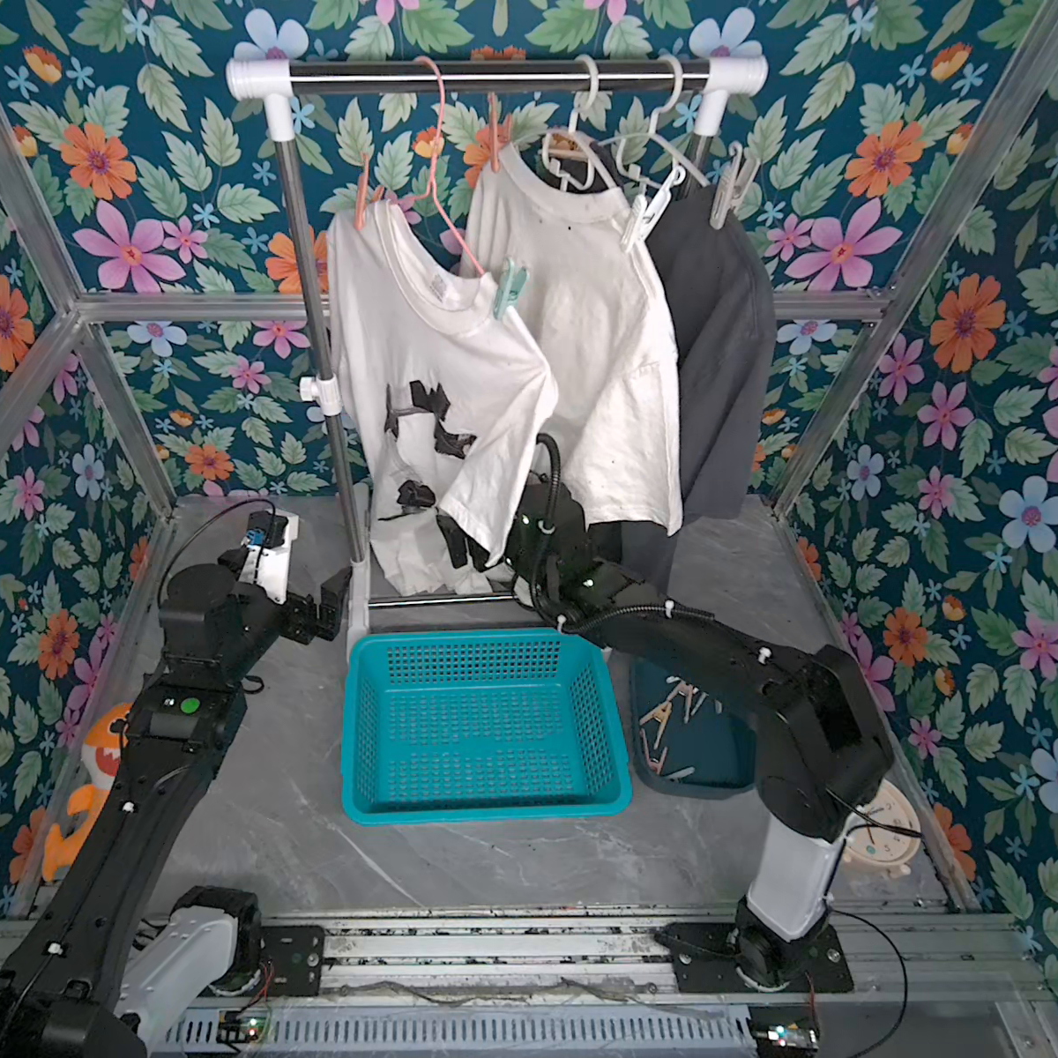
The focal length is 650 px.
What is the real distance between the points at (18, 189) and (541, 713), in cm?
98.2
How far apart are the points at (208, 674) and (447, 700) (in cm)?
46.4
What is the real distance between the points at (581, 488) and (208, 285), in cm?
62.1
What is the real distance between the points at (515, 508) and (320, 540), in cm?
57.3
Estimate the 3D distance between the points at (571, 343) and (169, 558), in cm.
80.6
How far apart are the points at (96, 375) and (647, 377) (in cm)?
85.0
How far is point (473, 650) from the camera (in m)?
0.93
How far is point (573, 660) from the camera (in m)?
0.96
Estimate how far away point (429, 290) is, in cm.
69.7
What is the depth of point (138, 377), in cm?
105.5
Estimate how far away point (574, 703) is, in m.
0.94
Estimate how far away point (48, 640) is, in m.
0.93
